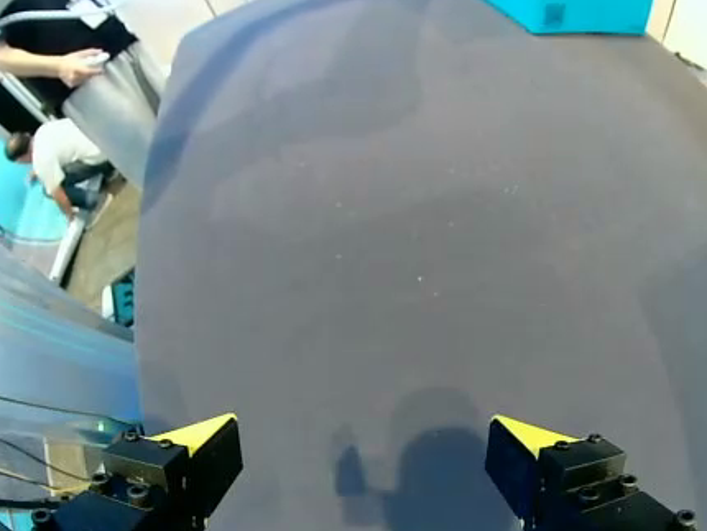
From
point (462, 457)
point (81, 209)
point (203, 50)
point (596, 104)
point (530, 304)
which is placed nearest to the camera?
point (462, 457)

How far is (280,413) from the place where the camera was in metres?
0.266

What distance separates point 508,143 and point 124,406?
83.5cm

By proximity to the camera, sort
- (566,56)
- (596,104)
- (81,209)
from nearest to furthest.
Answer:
1. (596,104)
2. (566,56)
3. (81,209)

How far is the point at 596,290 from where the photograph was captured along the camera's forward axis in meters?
0.244

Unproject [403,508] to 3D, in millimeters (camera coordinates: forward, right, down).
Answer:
(213, 37, 183)

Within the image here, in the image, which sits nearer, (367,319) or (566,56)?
(367,319)

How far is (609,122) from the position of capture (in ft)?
1.019

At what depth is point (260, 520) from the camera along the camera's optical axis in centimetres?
22.9

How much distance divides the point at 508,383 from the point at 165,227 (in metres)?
0.415

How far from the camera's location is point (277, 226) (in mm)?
345

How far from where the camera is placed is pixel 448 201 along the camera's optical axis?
0.311 meters

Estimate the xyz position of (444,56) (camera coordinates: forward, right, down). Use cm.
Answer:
(41.0, 12.3, -29.6)

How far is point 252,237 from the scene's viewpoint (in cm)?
34.7

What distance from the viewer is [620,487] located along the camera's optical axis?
0.175 ft

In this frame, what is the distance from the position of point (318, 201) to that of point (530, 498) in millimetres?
315

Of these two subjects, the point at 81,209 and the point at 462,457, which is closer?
the point at 462,457

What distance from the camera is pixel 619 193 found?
273mm

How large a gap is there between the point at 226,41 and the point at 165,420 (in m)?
0.728

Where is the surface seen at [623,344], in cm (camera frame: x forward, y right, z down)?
(21.9, 22.7, 6.1)

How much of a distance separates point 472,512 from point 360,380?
14.0 cm

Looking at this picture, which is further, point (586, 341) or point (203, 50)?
point (203, 50)

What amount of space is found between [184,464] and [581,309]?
0.290 meters
